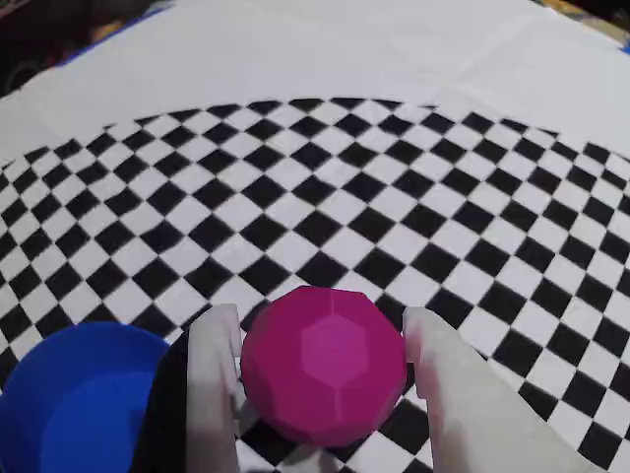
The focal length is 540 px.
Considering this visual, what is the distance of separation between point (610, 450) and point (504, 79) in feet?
0.993

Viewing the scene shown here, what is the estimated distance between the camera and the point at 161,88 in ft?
1.247

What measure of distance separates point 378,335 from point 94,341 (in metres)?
0.145

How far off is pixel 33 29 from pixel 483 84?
1.120 meters

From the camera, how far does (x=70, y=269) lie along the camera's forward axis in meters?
0.262

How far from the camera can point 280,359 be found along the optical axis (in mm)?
111

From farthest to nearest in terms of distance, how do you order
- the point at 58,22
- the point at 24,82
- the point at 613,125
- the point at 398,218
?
the point at 58,22
the point at 24,82
the point at 613,125
the point at 398,218

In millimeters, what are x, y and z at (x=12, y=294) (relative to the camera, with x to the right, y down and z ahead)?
(-196, 35, 248)

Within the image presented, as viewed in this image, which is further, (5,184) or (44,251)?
(5,184)

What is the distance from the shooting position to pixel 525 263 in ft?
0.907

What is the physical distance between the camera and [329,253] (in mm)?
278

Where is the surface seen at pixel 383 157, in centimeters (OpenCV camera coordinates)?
(1.8, -4.6, 33.0)

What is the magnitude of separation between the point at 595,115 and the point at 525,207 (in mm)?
140

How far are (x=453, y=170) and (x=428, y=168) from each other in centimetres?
1.5

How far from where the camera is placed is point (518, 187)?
0.318 meters

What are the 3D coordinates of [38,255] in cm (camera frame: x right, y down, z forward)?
(-18.6, 1.4, 26.7)

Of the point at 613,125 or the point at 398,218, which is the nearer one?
the point at 398,218

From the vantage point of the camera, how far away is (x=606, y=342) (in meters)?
0.244

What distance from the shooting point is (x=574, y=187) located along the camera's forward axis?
32.0cm

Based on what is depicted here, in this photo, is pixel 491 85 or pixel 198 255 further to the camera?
pixel 491 85

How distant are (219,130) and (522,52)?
0.275 m

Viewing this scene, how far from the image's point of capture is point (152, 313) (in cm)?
24.8

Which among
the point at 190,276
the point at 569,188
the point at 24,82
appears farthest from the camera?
the point at 24,82
